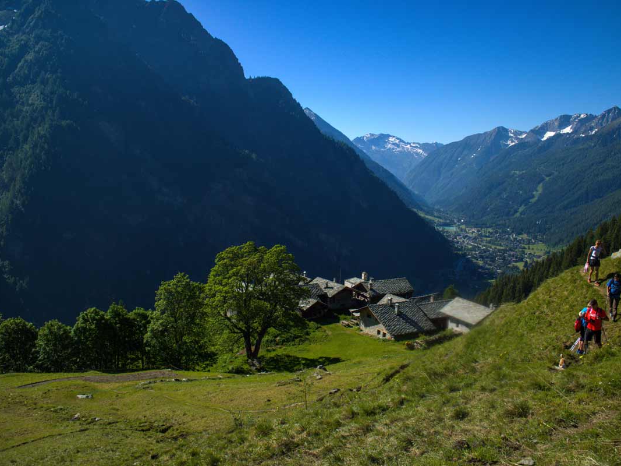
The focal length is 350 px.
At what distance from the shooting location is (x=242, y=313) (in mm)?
40874

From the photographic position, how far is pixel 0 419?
24.9m

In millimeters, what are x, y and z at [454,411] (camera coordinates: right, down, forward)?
(5582, 6949, 13504)

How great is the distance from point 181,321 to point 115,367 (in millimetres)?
14256

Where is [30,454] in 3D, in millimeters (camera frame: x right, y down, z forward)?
(-14620, 11610, 18649)

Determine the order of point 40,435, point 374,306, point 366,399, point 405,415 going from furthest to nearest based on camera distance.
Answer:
point 374,306 > point 40,435 > point 366,399 > point 405,415

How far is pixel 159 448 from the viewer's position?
1785 cm

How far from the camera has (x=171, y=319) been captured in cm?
4451

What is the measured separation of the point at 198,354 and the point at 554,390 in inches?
1745

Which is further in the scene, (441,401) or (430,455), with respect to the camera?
(441,401)

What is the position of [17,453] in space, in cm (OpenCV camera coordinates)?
(-1561, 1177, 1901)

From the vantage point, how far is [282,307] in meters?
42.7

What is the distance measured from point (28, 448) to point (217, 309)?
22.4 m

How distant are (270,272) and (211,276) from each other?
7283 millimetres

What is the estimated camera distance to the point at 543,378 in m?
14.3

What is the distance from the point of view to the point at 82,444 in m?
19.2

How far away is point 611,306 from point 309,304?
5234 centimetres

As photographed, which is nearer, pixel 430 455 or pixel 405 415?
pixel 430 455

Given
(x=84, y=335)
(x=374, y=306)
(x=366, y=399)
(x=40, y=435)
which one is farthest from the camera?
(x=374, y=306)

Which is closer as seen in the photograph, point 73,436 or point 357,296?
point 73,436

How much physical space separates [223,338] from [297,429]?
29606mm

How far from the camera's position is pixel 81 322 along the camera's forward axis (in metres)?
47.5

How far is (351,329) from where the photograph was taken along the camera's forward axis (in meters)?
59.6
